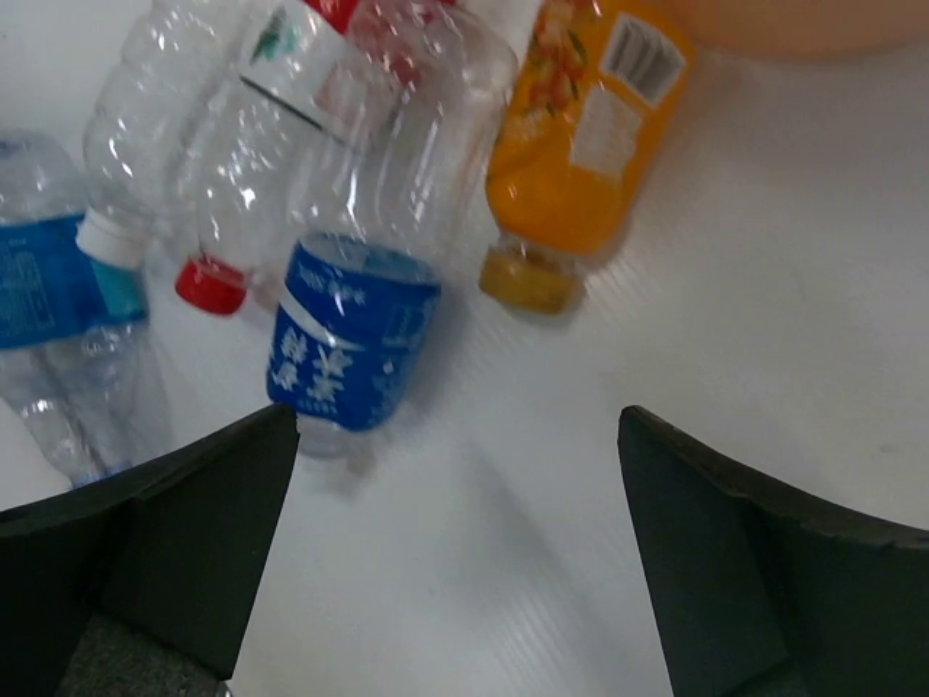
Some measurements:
In the camera's view, should the gripper head right or left to get from the orange bottle @ (604,73) to the red cap @ (214,286)?
Left.
If this photo were rotated 90 degrees clockwise, would the white cap @ (118,246) end up above or below the orange bottle @ (604,73)?
Above.
To crop the orange bottle @ (604,73) out of the photo while keeping the red cap @ (214,286), which edge should you trim from: top or bottom?
Top.
